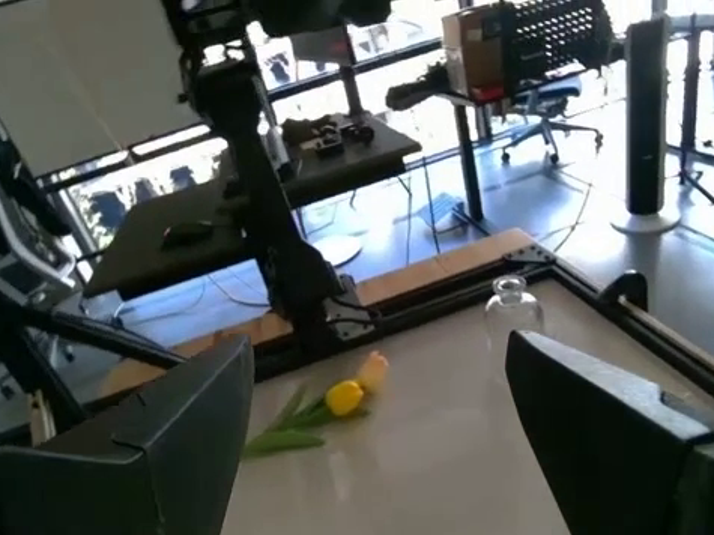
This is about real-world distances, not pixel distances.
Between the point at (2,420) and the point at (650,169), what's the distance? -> 332.7 centimetres
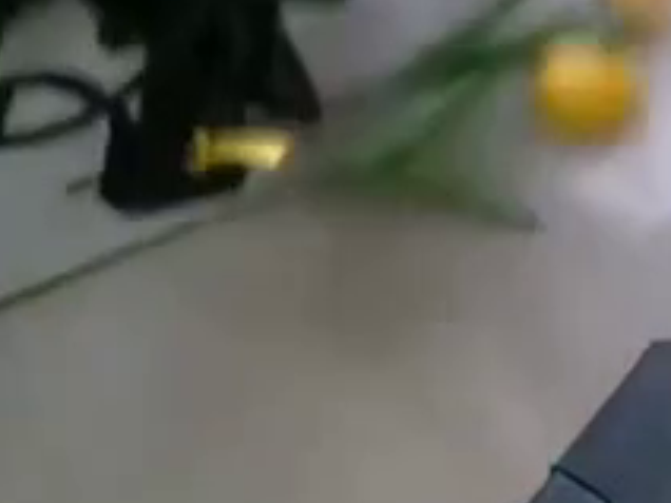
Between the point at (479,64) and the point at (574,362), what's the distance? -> 15.1 centimetres
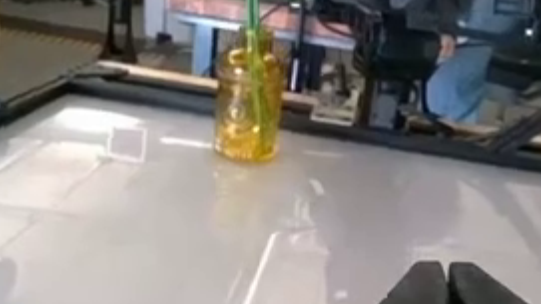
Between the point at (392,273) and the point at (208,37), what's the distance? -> 142.9 centimetres
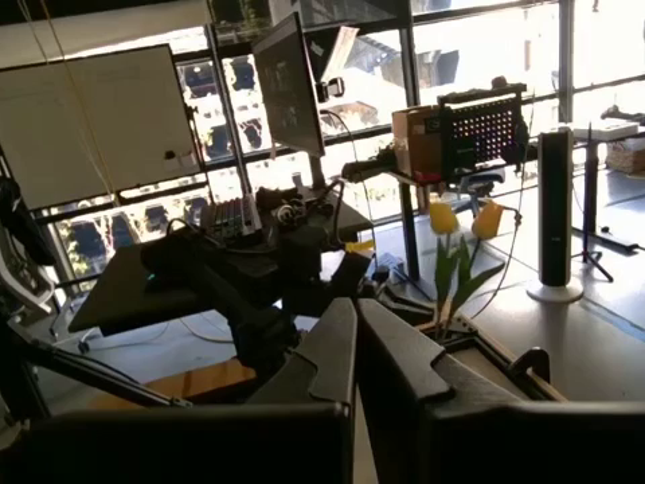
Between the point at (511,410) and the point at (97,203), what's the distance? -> 352.6 centimetres
